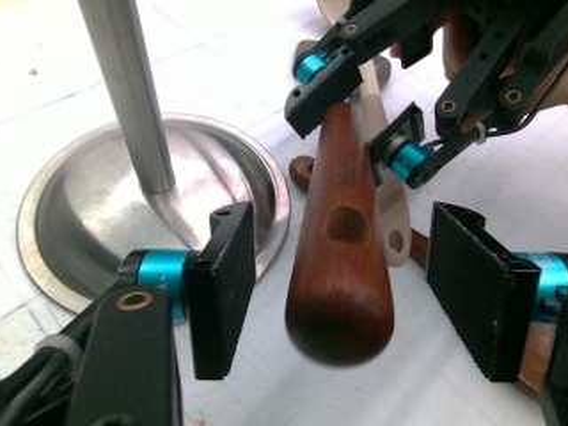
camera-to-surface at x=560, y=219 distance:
25.0 centimeters
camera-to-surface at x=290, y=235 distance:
22.6 centimeters
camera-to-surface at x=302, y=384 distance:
18.0 centimeters
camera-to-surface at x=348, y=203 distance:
8.7 centimeters
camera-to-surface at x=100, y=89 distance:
28.2 centimeters
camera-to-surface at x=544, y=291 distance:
7.2 centimeters
